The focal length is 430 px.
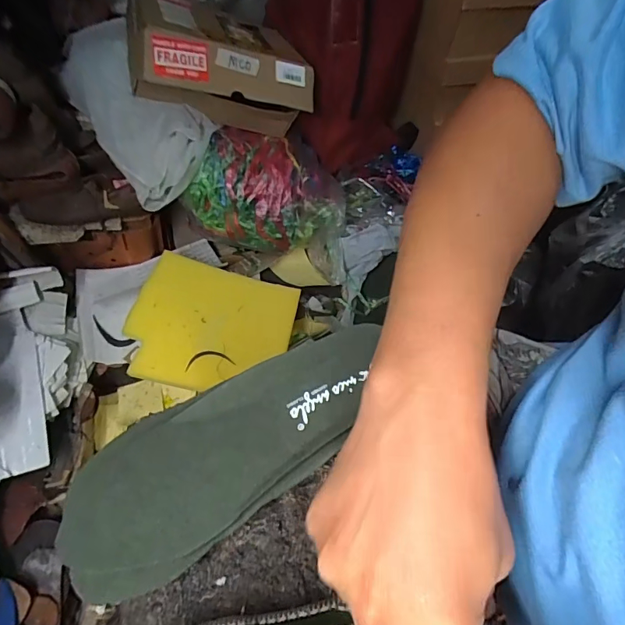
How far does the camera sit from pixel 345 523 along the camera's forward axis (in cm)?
19.1

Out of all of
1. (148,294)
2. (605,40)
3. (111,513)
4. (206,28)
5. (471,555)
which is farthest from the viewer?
(148,294)

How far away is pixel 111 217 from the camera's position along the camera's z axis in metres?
0.760

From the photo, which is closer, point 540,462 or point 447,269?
point 447,269

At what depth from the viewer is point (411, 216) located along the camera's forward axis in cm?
25.6

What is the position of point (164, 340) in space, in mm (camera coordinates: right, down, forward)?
(-250, 47, 732)

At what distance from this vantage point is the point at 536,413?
27.8cm

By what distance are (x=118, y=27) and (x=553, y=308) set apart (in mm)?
868

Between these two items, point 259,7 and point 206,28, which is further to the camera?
point 259,7

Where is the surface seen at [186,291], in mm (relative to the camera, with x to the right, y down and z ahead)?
(-224, -37, 773)

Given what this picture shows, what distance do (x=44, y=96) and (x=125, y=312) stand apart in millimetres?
377

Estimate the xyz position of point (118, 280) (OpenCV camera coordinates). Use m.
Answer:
(-0.385, -0.063, 0.863)

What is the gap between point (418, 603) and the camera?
16.6 centimetres

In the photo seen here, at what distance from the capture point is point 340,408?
0.318 m

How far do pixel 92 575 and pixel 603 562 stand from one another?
0.985ft

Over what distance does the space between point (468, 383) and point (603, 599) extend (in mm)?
114

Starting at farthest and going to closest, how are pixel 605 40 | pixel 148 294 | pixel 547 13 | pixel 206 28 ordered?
pixel 148 294 → pixel 206 28 → pixel 547 13 → pixel 605 40

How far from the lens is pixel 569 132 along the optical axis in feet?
0.785

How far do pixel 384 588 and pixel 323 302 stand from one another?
0.719 m

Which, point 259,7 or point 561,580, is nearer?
point 561,580

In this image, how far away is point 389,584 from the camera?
6.73 inches

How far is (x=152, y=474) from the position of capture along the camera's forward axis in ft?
1.008

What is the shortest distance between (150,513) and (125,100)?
0.618m
